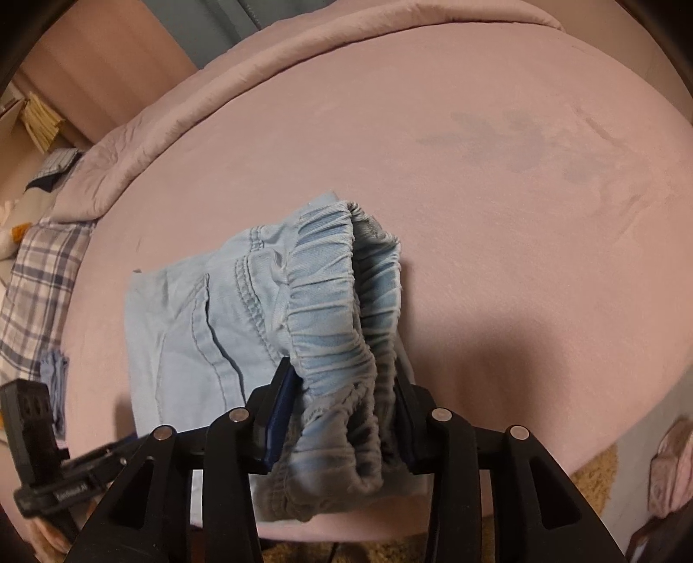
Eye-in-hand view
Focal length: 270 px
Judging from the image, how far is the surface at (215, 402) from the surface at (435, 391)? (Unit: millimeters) approximately 129 millimeters
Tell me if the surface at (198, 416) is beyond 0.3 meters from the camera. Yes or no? no
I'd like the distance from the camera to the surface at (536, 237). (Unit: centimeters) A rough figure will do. approximately 12 centimeters
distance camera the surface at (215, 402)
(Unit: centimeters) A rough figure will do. approximately 14 centimeters
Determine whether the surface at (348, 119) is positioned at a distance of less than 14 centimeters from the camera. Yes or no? no
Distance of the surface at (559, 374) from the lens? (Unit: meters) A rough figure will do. approximately 0.09 meters
